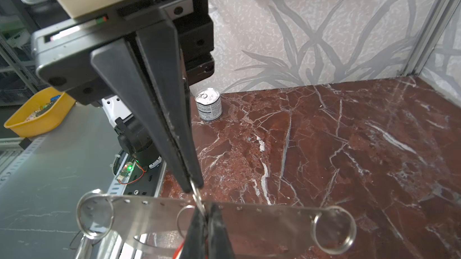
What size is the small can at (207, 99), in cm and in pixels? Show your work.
True span ≈ 9.0 cm
Edge pixels: (205, 88), (212, 119)
Span in pixels = sqrt((212 - 205)^2 + (119 - 88)^2) = 32 px
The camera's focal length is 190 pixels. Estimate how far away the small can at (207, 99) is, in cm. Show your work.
Depth = focal length * true span / span in pixels = 190 * 9.0 / 32 = 53.4 cm
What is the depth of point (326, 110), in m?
0.52
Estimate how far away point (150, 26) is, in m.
0.10
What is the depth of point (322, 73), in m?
0.65
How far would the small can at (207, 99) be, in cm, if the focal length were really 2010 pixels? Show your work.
Depth = focal length * true span / span in pixels = 2010 * 9.0 / 32 = 565.3 cm
